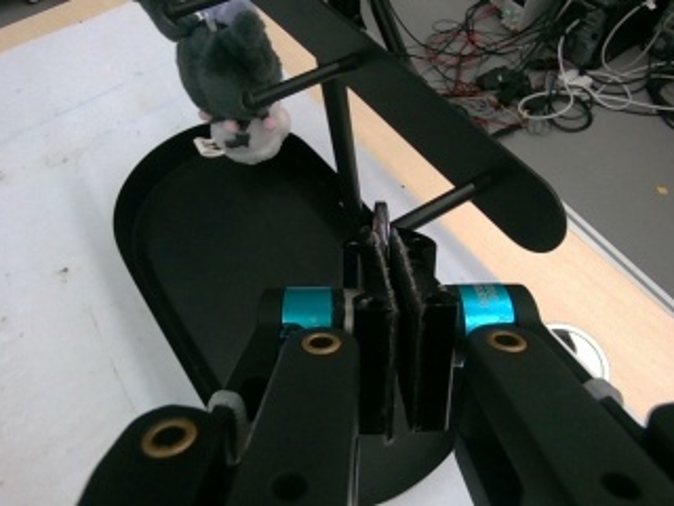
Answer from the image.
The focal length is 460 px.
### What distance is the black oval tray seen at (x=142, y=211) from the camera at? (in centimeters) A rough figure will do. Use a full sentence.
Seen from the camera, the black oval tray seen at (x=142, y=211) lies at a depth of 36 cm.

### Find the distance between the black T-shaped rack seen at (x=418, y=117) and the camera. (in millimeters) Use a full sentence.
The black T-shaped rack seen at (x=418, y=117) is at a depth of 142 mm.

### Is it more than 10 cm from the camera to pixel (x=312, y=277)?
Yep.

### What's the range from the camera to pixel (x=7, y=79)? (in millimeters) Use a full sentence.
From the viewpoint of this photo, pixel (x=7, y=79) is 455 mm away.

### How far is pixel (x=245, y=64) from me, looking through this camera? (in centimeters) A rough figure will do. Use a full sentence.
Pixel (x=245, y=64) lies at roughly 25 cm from the camera.

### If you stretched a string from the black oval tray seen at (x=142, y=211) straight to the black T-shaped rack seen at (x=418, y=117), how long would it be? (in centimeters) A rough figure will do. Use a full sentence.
The straight-line distance between the black oval tray seen at (x=142, y=211) and the black T-shaped rack seen at (x=418, y=117) is 28 cm.

